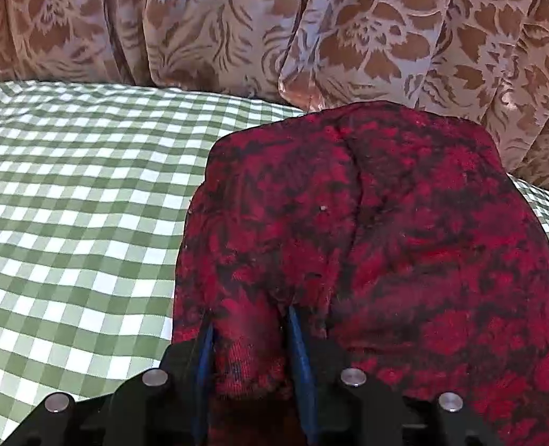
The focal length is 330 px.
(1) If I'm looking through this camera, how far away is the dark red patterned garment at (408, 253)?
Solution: About 123 mm.
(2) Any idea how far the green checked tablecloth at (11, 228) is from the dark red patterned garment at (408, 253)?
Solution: ~289 mm
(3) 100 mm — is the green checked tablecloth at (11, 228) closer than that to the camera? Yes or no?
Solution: no
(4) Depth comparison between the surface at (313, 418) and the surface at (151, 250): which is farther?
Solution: It would be the surface at (151, 250).
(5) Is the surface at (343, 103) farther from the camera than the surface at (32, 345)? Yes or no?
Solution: yes
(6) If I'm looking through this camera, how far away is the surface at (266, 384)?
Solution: Around 96 mm.
